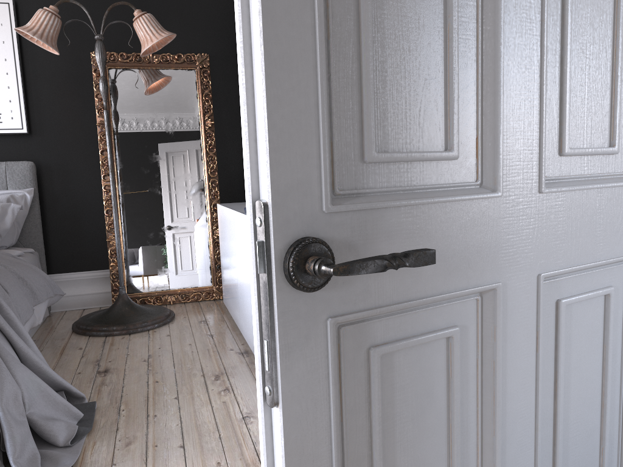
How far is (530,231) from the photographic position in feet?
3.36

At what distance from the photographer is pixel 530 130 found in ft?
3.27

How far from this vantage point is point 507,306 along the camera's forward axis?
101cm

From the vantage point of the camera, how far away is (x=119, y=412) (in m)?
2.62

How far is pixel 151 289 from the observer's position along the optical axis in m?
4.73

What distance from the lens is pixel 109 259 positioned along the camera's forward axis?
4.62 meters

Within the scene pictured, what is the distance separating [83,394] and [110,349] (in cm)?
90

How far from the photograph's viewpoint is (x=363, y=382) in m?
0.87

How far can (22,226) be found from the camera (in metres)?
4.37

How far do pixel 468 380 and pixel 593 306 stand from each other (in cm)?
40

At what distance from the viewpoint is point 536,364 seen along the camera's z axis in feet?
3.52

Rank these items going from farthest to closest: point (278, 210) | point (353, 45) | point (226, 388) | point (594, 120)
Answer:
point (226, 388)
point (594, 120)
point (353, 45)
point (278, 210)

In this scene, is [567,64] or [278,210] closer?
[278,210]

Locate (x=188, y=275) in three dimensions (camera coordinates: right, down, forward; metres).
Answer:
(-1.10, 0.28, 4.82)

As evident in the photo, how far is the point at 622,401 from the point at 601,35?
2.75 ft

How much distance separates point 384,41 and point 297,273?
0.39m

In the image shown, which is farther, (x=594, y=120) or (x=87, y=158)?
(x=87, y=158)

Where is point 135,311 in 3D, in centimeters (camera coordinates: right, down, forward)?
(-136, 52, 416)

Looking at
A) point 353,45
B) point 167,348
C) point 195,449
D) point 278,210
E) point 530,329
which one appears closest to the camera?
point 278,210

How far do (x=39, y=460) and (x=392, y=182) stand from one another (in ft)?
6.44

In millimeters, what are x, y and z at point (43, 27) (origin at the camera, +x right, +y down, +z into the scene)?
(-1871, -1513, 3766)

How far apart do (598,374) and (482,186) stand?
0.60 metres

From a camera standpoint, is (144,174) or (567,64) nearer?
(567,64)
